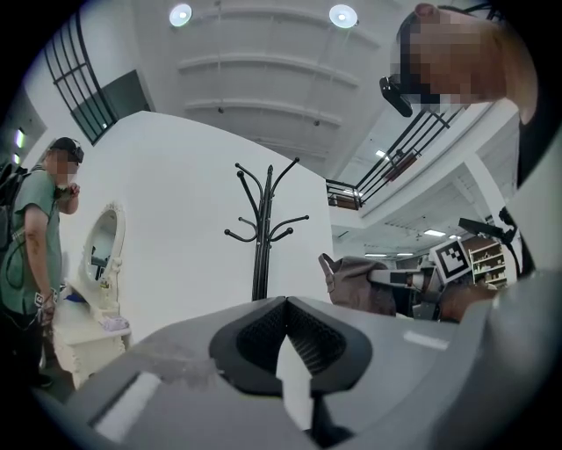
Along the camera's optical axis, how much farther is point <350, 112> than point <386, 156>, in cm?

78.7 cm.

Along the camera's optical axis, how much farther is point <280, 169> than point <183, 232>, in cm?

33.4 cm.

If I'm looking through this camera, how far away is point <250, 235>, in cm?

75.2 cm.

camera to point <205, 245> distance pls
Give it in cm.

68.1 cm.

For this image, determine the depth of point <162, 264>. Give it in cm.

58.3 cm.

